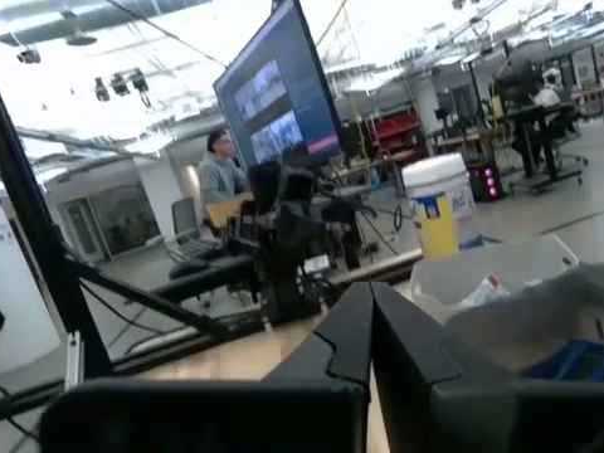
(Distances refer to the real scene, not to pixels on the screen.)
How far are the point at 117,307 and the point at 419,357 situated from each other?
0.83 metres

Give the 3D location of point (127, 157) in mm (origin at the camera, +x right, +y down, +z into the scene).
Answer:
(-2018, -797, 4904)

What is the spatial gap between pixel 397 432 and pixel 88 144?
17.788ft

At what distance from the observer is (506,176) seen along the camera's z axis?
4.88 m

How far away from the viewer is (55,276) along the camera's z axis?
715 millimetres

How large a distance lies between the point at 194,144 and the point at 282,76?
13.401ft

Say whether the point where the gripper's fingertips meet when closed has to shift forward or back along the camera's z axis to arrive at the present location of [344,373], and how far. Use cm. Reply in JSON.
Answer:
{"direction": "back", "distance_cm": 4.7}

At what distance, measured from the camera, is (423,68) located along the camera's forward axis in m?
5.31

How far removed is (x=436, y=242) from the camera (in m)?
0.69

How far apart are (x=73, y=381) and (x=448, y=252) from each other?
648 mm

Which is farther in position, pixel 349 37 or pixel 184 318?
pixel 349 37

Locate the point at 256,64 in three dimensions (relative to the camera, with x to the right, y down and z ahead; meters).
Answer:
(-0.143, -0.511, 1.306)

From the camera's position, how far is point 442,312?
0.48 metres

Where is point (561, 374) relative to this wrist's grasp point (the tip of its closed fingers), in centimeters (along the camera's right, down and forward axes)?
(22.5, 12.0, 25.5)

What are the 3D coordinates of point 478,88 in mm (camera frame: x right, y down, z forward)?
(2209, -1721, 4952)

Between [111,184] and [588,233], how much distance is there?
4648 millimetres

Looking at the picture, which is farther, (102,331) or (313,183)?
(102,331)

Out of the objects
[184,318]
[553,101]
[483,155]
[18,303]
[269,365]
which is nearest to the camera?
[269,365]

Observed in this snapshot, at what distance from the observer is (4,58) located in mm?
3783

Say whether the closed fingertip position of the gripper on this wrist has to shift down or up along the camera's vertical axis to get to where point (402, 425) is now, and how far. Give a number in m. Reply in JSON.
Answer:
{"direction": "down", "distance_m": 0.018}

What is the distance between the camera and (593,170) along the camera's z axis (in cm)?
446.3

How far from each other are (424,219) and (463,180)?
0.09 m

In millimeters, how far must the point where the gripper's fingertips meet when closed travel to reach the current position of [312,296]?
686

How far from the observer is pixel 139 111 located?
16.211 ft

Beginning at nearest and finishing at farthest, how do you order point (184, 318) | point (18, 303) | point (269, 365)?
1. point (269, 365)
2. point (184, 318)
3. point (18, 303)

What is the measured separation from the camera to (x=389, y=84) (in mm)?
5282

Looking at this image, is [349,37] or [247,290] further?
[349,37]
